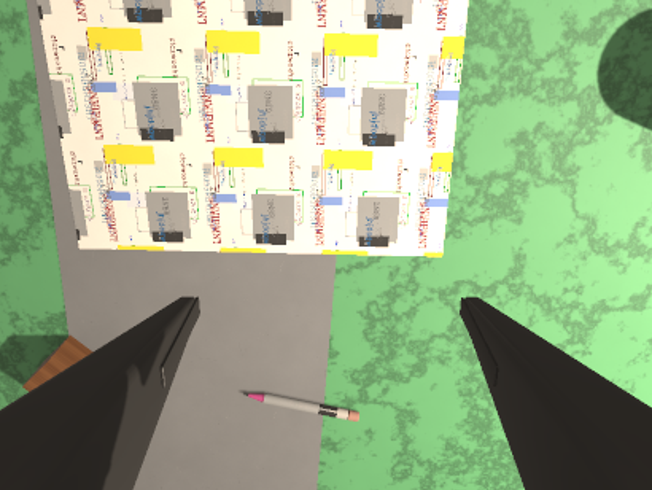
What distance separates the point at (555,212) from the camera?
42.0cm

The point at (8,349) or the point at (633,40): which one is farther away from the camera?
The point at (8,349)

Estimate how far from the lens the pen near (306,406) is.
49.3cm

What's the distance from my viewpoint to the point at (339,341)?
47.4cm

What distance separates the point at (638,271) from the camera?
43.9cm

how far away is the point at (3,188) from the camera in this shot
42.7cm

